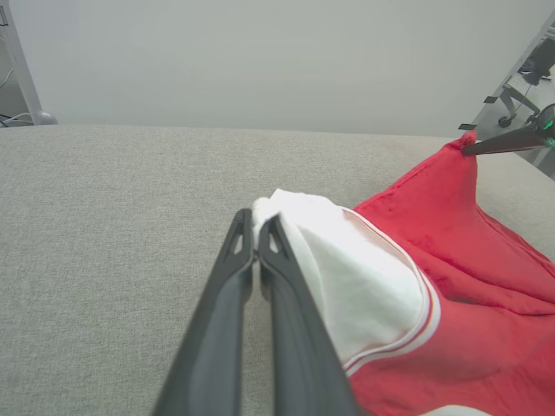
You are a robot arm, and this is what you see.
Calculate the distance from the spot at (384, 97) to the spot at (201, 259). [centimetres] Number only. 70.1
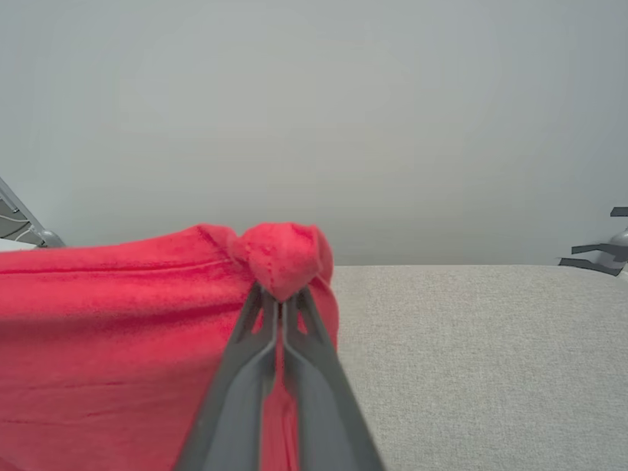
Calculate the distance from the spot at (57, 45) to the white panel at pixel (314, 91). [centimetres] Number only. 38.4
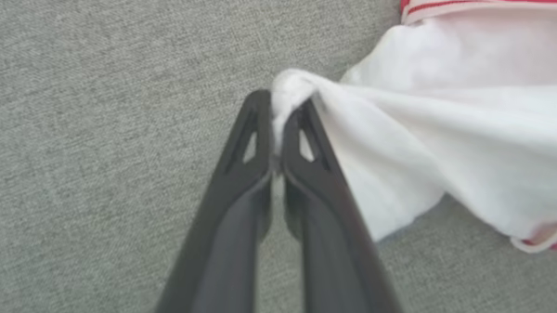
Calculate the distance from the spot at (228, 8) to the spot at (428, 292). [centimetres] Number only. 12.2
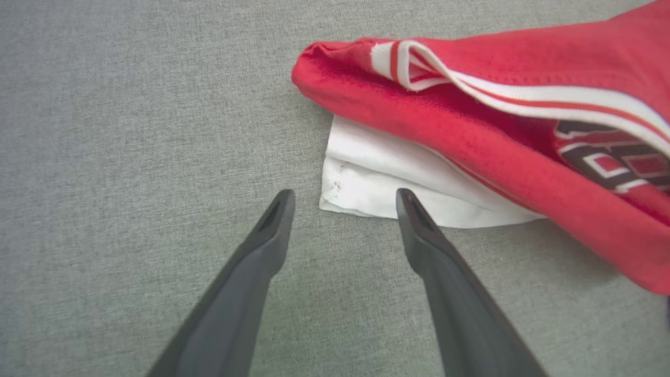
Calculate the distance from the white sleeve at pixel (366, 178) to the spot at (103, 143). [centimetres] Number only. 13.7
